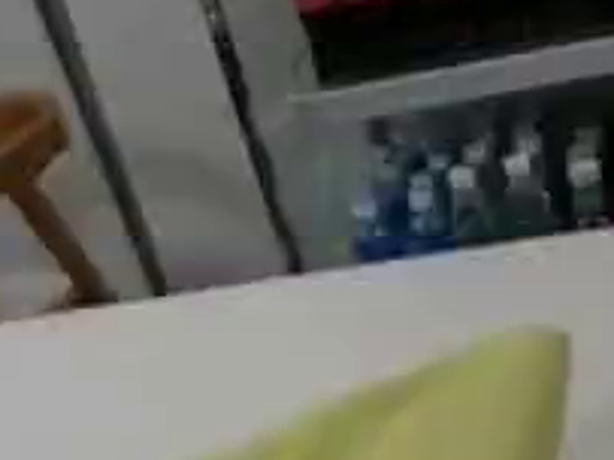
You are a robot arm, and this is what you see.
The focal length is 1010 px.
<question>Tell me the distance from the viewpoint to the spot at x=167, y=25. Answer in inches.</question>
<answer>77.6</answer>
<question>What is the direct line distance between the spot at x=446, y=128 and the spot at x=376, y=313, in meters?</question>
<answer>1.033</answer>
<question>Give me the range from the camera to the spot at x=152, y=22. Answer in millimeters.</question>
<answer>1979</answer>
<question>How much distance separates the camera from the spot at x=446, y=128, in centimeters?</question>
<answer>147.8</answer>
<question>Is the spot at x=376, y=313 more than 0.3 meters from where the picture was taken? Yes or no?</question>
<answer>Yes</answer>
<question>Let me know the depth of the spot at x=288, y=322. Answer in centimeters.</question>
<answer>49.9</answer>
